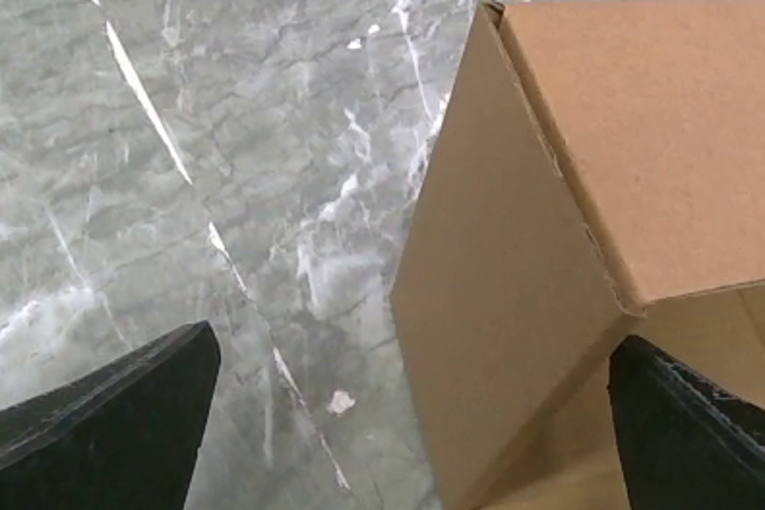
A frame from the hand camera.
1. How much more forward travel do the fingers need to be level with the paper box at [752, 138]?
11 mm
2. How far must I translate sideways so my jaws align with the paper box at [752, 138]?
Right: 56 mm
